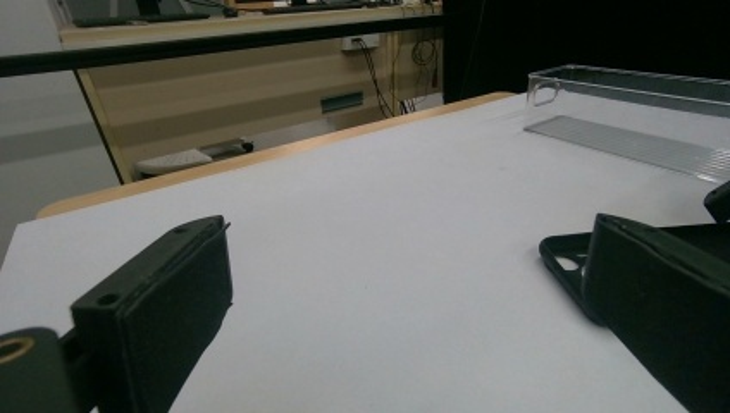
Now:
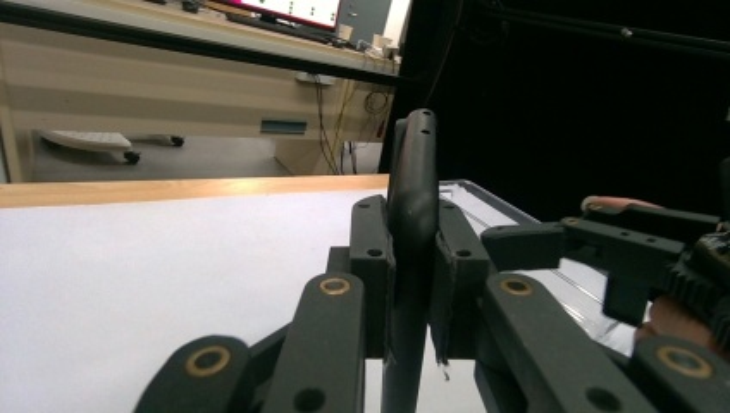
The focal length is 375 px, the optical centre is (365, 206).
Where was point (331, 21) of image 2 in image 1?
out of view
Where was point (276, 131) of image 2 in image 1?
[336, 108]
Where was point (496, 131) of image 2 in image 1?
[563, 38]
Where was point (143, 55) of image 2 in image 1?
[205, 68]
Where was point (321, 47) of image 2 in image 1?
[356, 11]
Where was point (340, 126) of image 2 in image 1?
[394, 86]
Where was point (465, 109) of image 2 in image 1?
[521, 27]
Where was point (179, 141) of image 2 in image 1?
[250, 146]
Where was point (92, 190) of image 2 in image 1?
[226, 165]
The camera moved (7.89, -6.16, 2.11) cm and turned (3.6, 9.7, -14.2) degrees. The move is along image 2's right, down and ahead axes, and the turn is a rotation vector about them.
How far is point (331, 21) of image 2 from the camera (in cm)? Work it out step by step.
Same point in image 1: out of view, so can't triangulate
Estimated depth: about 180.5 cm
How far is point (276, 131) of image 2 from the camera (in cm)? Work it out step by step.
Same point in image 1: (336, 108)
Lens distortion: small
Corrected for the turn = (336, 108) rotated by (-3.6, -9.7, 14.2) degrees = (295, 119)
Disparity in x = 295 - 276 = 19 px
Pixels from centre = 295 - 365 = -70 px
Depth = (focal length * move right - pixels from centre * move ahead) / disparity = (375 * 7.89 - (-70) * 2.11) / 19 = (2958.75 - (-147.7)) / 19 = 3106.45 / 19 = 163.5 cm
